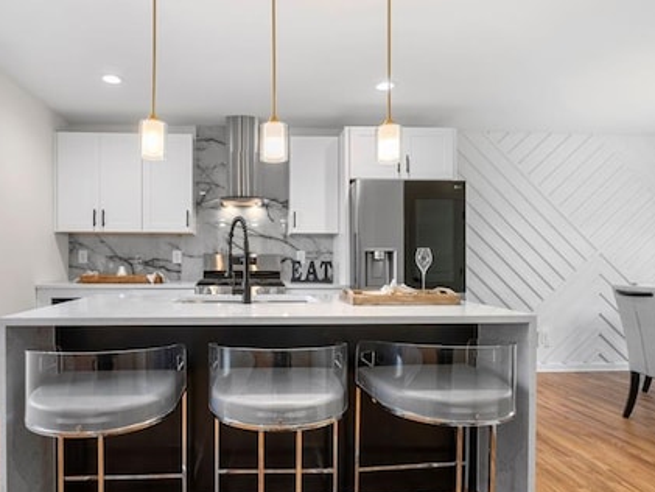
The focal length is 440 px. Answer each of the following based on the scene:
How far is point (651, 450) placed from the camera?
2739 mm

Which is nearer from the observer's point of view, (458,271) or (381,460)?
(381,460)

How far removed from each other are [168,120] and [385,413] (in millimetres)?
3174

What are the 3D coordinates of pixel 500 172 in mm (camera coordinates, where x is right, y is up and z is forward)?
(1653, 720, 4610)

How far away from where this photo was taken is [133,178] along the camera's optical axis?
373cm

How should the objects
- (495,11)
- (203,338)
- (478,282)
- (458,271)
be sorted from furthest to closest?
(478,282) > (458,271) > (495,11) > (203,338)

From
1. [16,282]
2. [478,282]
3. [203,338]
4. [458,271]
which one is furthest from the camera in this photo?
[478,282]

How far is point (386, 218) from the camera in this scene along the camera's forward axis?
3708 mm

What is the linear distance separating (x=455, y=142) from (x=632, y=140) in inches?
82.8

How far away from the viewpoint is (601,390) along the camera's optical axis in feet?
13.0

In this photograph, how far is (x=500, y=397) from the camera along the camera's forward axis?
1.53 metres

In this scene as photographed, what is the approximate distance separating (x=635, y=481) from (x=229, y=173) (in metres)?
3.33

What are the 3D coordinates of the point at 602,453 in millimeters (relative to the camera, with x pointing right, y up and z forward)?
(1505, -1159, 2653)

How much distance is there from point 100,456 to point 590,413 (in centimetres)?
331

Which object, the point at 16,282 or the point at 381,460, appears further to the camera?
the point at 16,282

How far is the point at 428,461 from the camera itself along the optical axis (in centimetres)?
206

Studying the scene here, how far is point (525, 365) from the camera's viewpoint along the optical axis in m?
1.78

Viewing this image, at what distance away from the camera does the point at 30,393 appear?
1263mm

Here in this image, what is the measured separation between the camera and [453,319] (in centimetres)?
169

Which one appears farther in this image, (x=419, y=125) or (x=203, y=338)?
(x=419, y=125)

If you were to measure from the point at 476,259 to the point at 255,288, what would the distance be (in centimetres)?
239

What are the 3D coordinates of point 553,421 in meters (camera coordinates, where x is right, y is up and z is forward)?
(1.49, -1.18, 3.17)

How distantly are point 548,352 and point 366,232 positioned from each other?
2.36m
